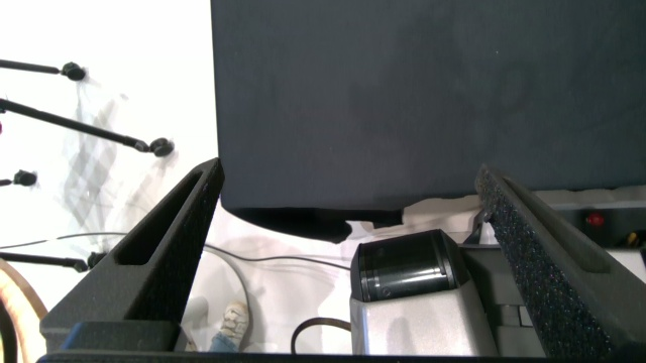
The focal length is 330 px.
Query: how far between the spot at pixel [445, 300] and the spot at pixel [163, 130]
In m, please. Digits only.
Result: 1.528
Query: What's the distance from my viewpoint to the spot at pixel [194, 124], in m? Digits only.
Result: 1.419
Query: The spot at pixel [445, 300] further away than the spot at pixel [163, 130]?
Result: no
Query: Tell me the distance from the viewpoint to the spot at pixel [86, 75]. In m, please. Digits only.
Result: 1.677
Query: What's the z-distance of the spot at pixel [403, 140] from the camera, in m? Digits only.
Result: 0.367
